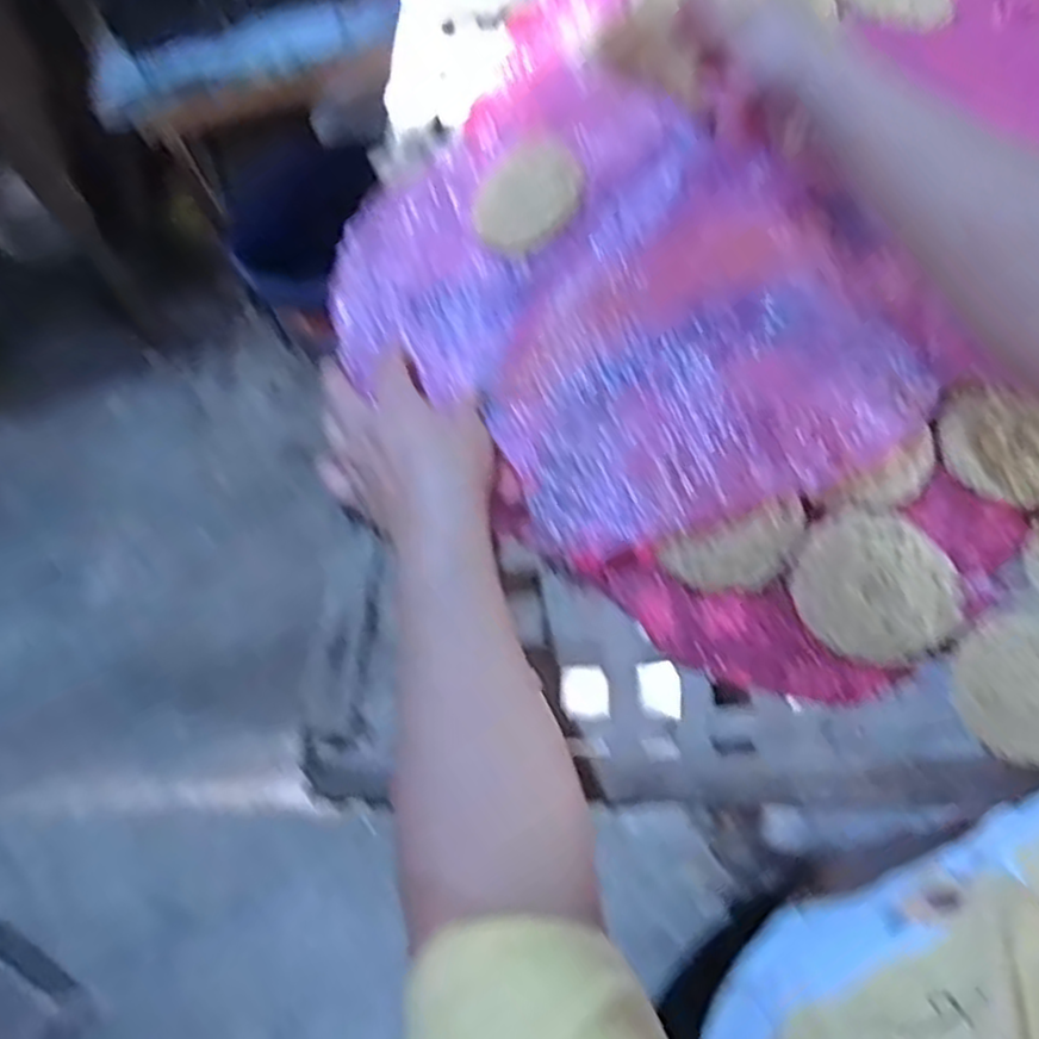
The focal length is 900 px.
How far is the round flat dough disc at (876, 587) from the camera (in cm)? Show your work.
Endpoints: (788, 590), (962, 590)
Physical size ~ 8.7 cm
Size in pixels = 962 - 788 = 174 px
Distance from the camera = focal length * physical size / size in pixels = 900 * 8.7 / 174 = 45.0 cm
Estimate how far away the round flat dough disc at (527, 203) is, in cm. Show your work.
Endpoints: (572, 150), (483, 242)
Physical size ~ 8.0 cm
Size in pixels = sqrt((572 - 483)**2 + (242 - 150)**2) = 128 px
Distance from the camera = focal length * physical size / size in pixels = 900 * 8.0 / 128 = 56.2 cm
